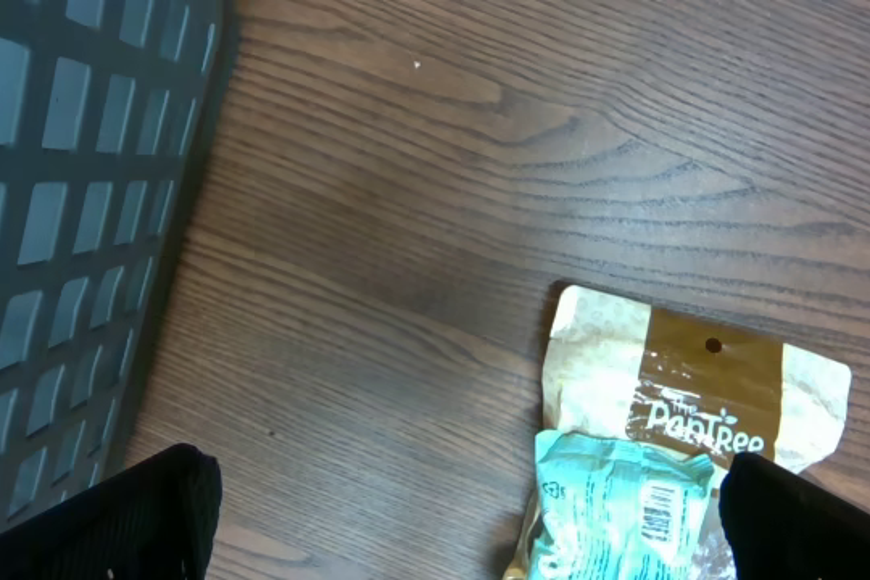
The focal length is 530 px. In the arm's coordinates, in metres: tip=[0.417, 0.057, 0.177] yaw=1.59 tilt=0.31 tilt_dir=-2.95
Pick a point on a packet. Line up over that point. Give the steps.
Packet: pixel (662, 379)
Where the gripper would land: (479, 303)
Offset right in the picture ~ 0.086 m
Offset up in the picture ~ -0.028 m
Picture right, in the arm's axes = (cos(yaw), sin(yaw)) = (cos(1.59), sin(1.59)) = (-0.019, 1.000)
Picture up, in the arm's axes = (-sin(yaw), cos(yaw)) = (-1.000, -0.019)
Move = offset right * picture right + offset up * picture up = 0.086 * (-0.019, 1.000) + (-0.028) * (-1.000, -0.019) = (0.026, 0.087) m
Goal = tip + move = (0.417, 0.057) + (0.026, 0.087) = (0.443, 0.144) m
Length of the move = sqrt(0.026**2 + 0.087**2) = 0.091 m
Lined up already (within 0.02 m)? 0.091 >= 0.02, so no
